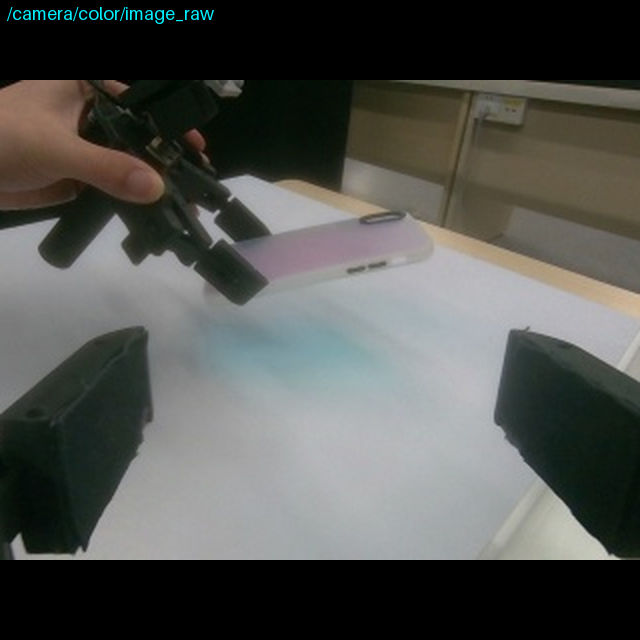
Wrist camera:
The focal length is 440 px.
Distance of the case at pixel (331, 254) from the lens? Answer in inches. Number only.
10.9
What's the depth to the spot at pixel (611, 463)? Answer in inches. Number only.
2.8
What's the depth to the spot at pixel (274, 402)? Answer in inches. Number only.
10.9
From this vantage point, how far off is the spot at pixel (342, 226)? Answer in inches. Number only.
12.2
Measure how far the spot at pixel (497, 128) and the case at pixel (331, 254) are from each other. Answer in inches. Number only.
61.6
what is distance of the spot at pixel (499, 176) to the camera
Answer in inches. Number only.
64.6
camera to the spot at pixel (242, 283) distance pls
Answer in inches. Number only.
10.0
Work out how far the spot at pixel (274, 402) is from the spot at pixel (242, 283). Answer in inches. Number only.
3.1
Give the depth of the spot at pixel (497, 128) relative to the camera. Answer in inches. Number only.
61.9
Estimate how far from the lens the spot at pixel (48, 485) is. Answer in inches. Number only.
2.3
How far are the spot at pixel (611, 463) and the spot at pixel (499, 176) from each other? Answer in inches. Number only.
69.6
